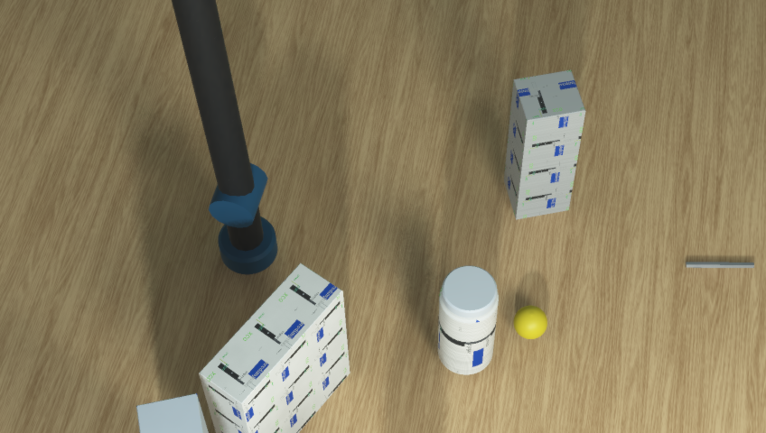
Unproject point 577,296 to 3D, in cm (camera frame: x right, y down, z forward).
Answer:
(23.4, 9.6, 166.0)

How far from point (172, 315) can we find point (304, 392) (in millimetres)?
231

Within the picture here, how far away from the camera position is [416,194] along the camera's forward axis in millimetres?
1746

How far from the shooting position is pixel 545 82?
158.0 cm

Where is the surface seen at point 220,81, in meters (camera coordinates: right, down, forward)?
(-0.165, -0.137, 1.400)

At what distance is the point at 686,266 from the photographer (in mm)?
1675

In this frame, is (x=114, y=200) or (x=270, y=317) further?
(x=114, y=200)

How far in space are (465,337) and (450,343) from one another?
31 mm

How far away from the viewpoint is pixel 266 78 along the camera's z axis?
185.3cm

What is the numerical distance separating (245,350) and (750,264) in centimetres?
64.7

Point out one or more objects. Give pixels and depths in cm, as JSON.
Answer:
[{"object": "jar", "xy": [467, 319], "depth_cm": 149.5}]

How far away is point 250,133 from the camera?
1.804m

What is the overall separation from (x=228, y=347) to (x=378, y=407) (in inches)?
9.66

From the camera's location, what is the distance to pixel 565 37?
6.178 feet

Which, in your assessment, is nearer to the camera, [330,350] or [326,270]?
[330,350]

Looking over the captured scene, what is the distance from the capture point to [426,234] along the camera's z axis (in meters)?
1.713

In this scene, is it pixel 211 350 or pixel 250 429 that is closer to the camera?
pixel 250 429

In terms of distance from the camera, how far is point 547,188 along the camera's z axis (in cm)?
167.7
